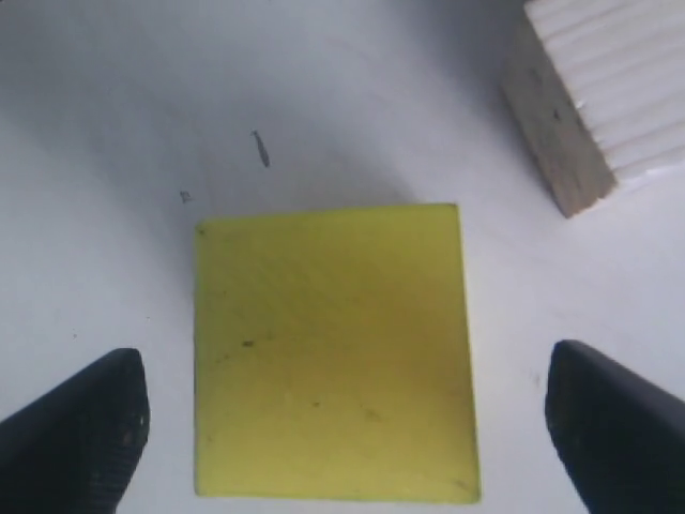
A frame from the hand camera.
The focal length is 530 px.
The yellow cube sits 0.01 m from the gripper's fingertips.
